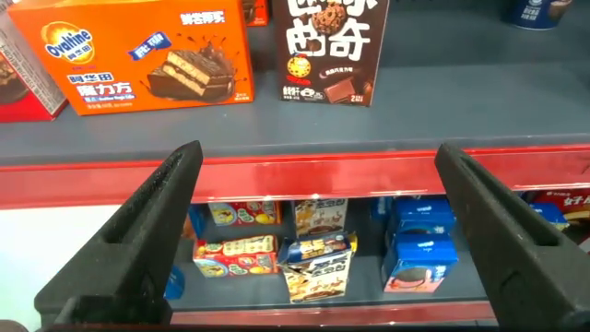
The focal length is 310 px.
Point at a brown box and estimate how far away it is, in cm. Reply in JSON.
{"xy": [328, 30], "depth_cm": 24.6}
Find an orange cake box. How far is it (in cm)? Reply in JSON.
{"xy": [135, 54], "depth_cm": 25.8}
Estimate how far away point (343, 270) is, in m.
0.507
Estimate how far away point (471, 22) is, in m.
0.423
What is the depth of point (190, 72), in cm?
27.3
